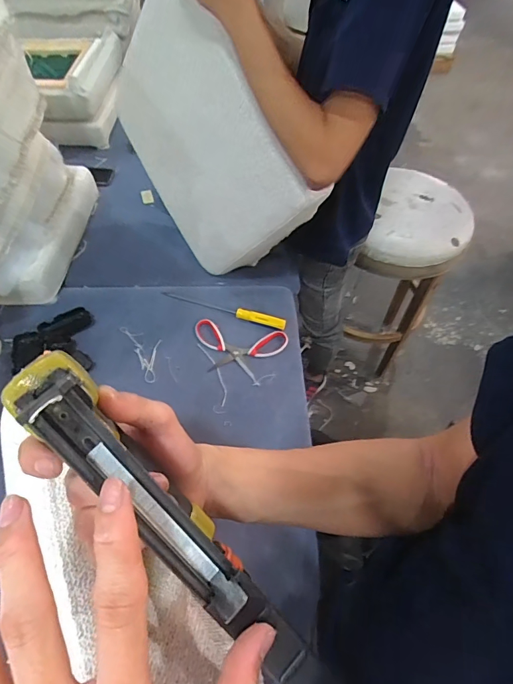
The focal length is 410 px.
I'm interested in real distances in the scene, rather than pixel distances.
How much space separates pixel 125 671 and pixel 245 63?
692 millimetres

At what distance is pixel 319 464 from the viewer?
1.246 feet

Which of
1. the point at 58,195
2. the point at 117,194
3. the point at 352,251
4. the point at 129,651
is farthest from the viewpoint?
the point at 117,194

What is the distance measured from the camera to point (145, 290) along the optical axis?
1014 mm

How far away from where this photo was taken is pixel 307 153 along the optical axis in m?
0.599

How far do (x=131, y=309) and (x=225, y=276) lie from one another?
0.242m

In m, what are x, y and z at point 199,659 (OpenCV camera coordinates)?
(-0.036, 0.202, 0.255)

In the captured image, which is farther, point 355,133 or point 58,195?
point 58,195

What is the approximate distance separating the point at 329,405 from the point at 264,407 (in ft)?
3.061

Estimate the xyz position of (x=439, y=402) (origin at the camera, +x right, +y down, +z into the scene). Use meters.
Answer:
(0.742, 0.247, 1.693)

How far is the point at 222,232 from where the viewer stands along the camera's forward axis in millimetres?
868

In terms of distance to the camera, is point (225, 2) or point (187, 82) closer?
point (225, 2)

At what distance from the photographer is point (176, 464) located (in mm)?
295

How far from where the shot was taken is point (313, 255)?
92.6 centimetres

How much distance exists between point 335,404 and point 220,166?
1.178 meters

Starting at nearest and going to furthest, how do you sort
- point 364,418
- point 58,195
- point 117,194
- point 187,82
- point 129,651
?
point 129,651
point 187,82
point 58,195
point 117,194
point 364,418

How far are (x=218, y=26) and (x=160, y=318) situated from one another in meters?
0.563

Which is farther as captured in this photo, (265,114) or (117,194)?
(117,194)

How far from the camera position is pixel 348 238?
3.018 ft

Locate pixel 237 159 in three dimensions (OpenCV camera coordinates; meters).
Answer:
(-0.033, -0.315, 0.719)

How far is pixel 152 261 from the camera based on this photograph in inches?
42.18

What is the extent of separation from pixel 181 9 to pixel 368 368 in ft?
4.727

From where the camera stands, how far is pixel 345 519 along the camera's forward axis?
37.4 cm
